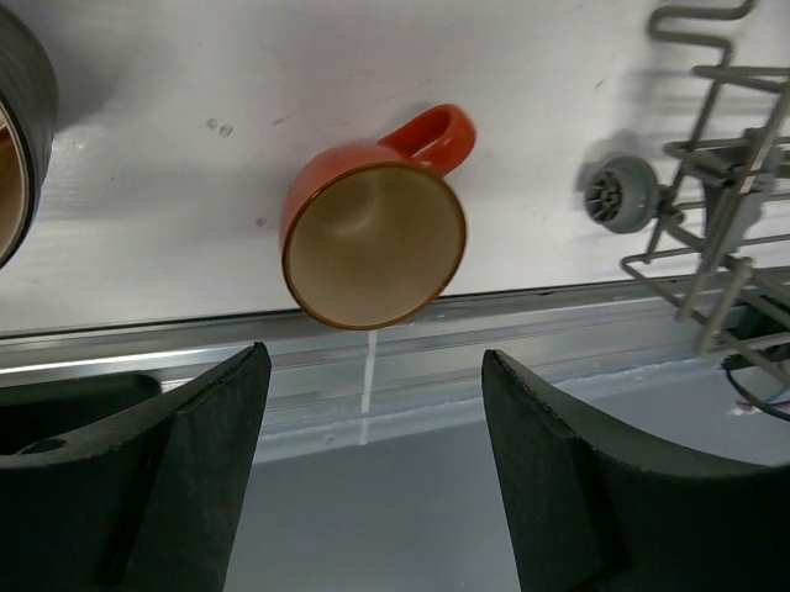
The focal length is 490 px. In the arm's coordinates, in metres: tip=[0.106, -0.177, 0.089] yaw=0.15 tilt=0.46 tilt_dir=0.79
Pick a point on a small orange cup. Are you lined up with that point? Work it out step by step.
Small orange cup: pixel (374, 222)
Spot straight below the gripper: (346, 304)
Error right in the image ≈ 0.025 m
Error up in the image ≈ 0.009 m
Image right, in the arm's axes = (cos(yaw), sin(yaw)) = (cos(0.15), sin(0.15)) = (0.989, 0.149)
Image up, in the arm's axes = (-sin(yaw), cos(yaw)) = (-0.149, 0.989)
Move = error right × image right + error up × image up = 0.025 × (0.989, 0.149) + 0.009 × (-0.149, 0.989) = (0.023, 0.013) m
Goal = tip + move = (0.106, -0.177) + (0.023, 0.013) = (0.129, -0.164) m
Length of the move = √(0.023² + 0.013²) = 0.026 m
Lined up (within 0.02 m)? 0.026 ≥ 0.02, so no
